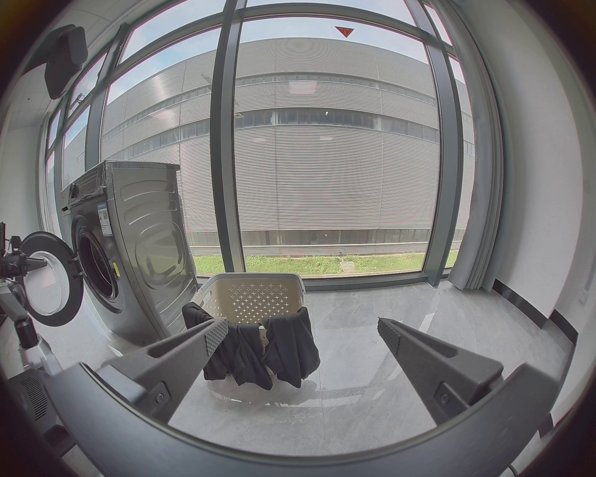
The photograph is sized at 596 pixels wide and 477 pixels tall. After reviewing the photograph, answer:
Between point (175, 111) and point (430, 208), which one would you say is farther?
point (430, 208)

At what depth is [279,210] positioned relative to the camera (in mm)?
985

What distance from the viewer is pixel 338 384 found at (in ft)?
1.59

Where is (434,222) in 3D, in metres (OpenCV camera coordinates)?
(1.038, -0.121, 0.999)

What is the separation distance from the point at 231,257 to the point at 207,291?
370 mm

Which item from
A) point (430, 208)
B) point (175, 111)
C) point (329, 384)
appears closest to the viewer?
point (329, 384)

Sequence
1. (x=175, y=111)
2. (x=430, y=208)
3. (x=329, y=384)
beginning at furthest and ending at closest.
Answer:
1. (x=430, y=208)
2. (x=175, y=111)
3. (x=329, y=384)

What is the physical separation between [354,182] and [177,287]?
1.13 m

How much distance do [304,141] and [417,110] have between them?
82.9 cm

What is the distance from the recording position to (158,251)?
544 mm

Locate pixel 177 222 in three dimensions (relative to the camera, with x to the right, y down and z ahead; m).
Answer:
(-0.585, -0.079, 0.674)

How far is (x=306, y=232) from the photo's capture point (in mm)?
1035

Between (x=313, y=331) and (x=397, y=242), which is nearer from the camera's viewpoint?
(x=313, y=331)

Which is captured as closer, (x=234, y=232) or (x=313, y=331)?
(x=313, y=331)

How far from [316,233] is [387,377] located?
0.85 metres

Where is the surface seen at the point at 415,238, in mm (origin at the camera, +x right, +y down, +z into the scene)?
(893, 2, 1061)

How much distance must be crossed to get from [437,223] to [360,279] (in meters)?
0.73

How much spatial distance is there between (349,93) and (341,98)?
0.06m

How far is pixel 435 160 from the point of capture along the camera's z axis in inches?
33.99

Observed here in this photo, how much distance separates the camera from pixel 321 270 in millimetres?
1130

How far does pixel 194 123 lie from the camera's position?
2.516 ft

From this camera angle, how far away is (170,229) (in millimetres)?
623

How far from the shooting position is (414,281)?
3.562ft
